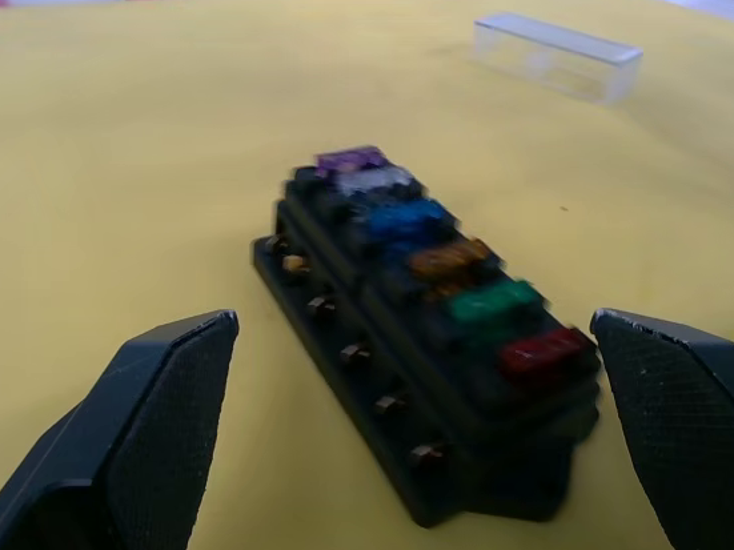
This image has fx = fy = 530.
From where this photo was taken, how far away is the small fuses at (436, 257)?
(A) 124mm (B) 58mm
A
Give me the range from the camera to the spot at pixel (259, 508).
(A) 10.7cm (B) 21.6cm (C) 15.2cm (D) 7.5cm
A
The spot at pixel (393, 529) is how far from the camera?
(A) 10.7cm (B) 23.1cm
A
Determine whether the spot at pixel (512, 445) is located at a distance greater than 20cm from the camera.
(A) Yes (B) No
B
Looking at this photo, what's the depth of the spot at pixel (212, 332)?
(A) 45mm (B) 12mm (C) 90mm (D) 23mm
C
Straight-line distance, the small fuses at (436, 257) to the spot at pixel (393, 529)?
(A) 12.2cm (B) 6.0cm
B
